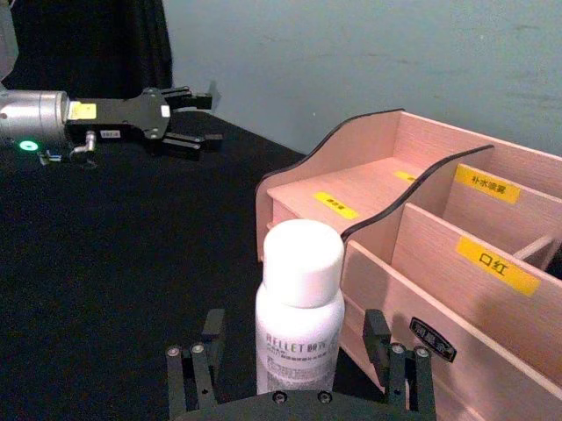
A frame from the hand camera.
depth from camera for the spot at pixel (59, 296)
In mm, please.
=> Around 317 millimetres.
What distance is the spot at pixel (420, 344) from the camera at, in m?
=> Around 0.208 metres.
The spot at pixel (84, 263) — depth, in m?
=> Around 0.357 metres.
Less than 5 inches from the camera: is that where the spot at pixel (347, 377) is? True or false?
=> False.
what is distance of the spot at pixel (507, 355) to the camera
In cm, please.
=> Around 16.3 centimetres.
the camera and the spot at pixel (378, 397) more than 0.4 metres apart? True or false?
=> False.
